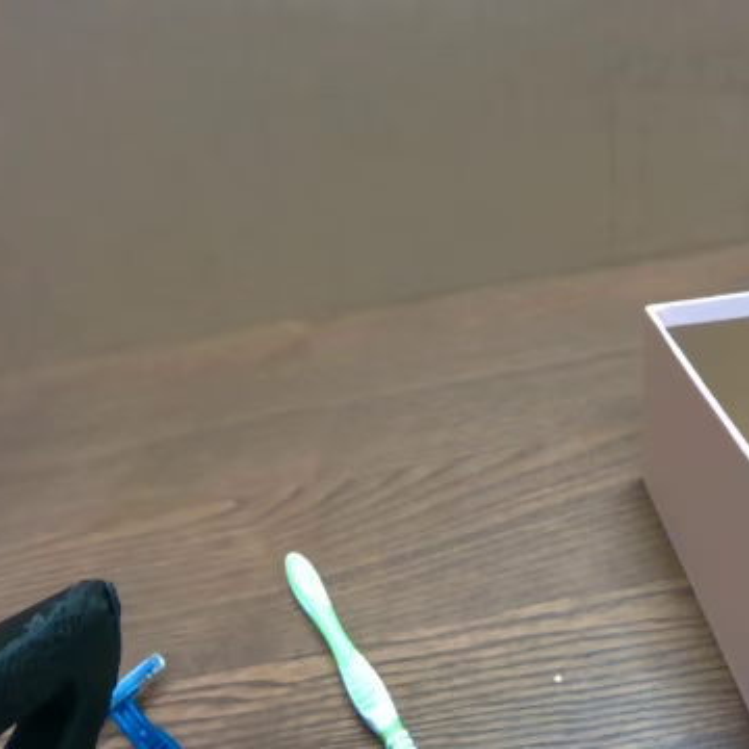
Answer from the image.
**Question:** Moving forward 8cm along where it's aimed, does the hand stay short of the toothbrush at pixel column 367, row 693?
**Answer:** Yes.

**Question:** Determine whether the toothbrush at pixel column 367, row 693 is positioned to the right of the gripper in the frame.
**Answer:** No.

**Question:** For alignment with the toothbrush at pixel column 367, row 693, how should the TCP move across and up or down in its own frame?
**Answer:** Left: 3.4cm, down: 15.5cm.

